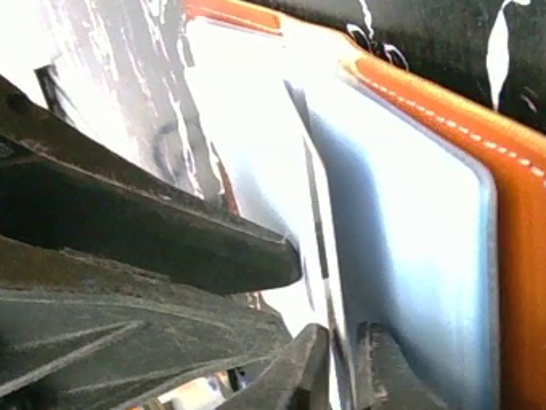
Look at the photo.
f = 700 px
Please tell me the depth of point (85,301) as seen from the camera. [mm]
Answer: 159 mm
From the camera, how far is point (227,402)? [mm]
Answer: 97 mm
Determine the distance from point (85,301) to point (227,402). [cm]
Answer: 7.1 cm
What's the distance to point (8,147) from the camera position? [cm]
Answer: 17.7 cm
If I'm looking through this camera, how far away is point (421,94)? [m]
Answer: 0.111 m
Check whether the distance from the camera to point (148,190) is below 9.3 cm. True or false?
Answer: false
